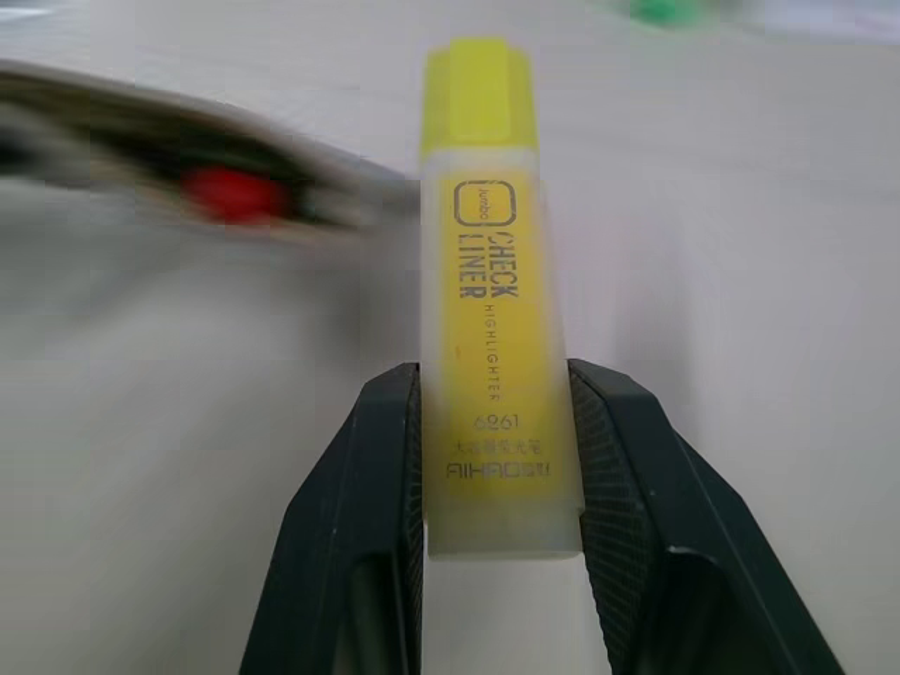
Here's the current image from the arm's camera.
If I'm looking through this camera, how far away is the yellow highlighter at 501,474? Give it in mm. Approximately 83 millimetres
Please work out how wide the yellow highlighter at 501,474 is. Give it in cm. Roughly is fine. Approximately 2 centimetres
